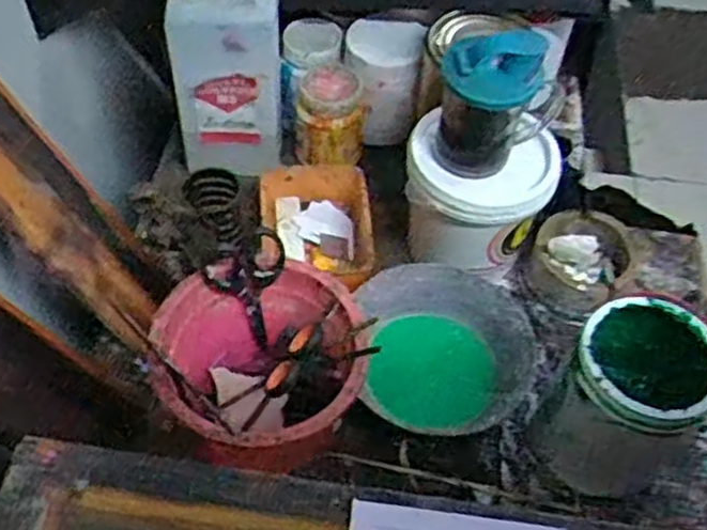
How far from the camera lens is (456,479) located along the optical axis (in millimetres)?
640

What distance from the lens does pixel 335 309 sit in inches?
23.48

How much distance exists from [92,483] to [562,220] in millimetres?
456

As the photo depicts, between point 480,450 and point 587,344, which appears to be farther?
point 480,450

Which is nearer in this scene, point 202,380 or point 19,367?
point 19,367

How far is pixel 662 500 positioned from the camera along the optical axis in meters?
0.64

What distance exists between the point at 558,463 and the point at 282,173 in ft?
1.16

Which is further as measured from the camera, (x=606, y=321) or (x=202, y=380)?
(x=202, y=380)

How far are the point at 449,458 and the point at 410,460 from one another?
3.1 cm

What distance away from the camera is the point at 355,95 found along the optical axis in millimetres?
762

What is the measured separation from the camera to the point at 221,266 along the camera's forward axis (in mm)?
594

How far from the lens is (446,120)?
0.70m

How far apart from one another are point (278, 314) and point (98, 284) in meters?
0.14

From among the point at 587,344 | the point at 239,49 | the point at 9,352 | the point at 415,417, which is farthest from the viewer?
the point at 239,49

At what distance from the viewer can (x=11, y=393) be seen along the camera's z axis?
1.667ft

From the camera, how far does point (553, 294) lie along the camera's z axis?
721mm

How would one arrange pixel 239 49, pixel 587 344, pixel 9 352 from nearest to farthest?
pixel 9 352 < pixel 587 344 < pixel 239 49

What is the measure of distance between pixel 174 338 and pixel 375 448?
18.0 cm

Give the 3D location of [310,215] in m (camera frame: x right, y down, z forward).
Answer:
(-0.041, -0.048, 0.781)

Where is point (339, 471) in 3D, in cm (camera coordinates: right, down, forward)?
(-1.1, 16.3, 64.0)

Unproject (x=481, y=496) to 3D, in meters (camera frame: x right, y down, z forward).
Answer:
(0.099, 0.180, 0.636)

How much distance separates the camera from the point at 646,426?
545 millimetres

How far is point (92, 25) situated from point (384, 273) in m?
0.33
